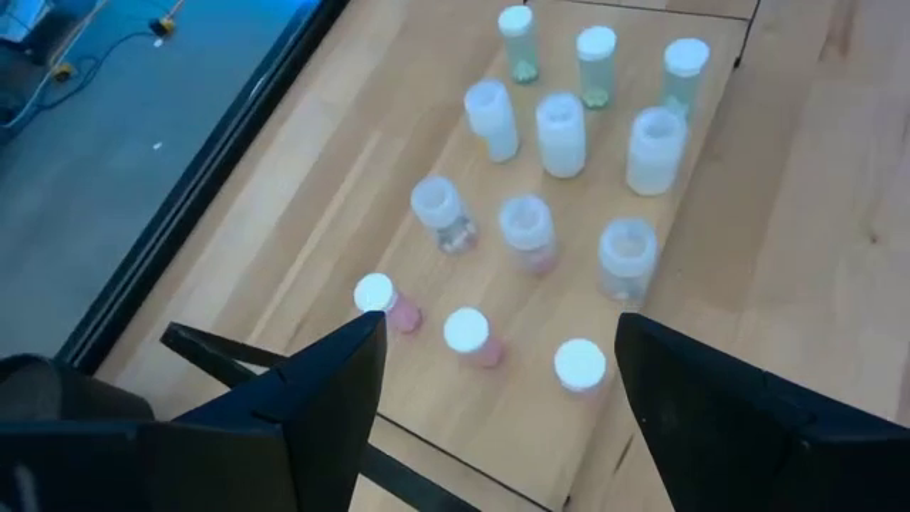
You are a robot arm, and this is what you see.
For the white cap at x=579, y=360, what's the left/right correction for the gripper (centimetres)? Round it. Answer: Right by 5 cm.
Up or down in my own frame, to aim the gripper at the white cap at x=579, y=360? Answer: Down.
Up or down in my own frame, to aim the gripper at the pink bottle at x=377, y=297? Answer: Down.
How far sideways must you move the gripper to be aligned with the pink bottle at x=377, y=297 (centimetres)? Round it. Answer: Left by 6 cm.
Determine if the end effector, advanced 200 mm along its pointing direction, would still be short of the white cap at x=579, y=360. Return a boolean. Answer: False
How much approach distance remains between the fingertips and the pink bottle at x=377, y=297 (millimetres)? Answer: 169 mm.
